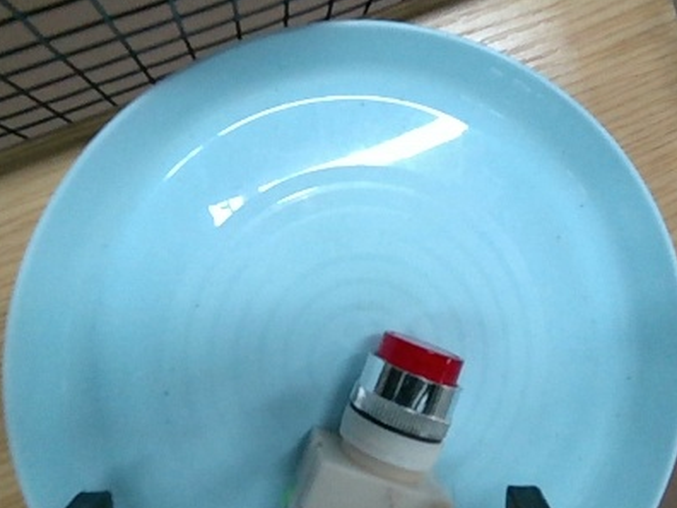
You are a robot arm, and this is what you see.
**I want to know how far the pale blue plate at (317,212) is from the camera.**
18.1 centimeters.

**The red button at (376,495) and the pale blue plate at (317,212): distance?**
7.4 centimeters.

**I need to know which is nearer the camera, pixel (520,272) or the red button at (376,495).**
The red button at (376,495).

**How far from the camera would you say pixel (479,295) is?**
18.6 centimeters.

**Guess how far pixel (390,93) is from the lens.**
18.1 centimeters.

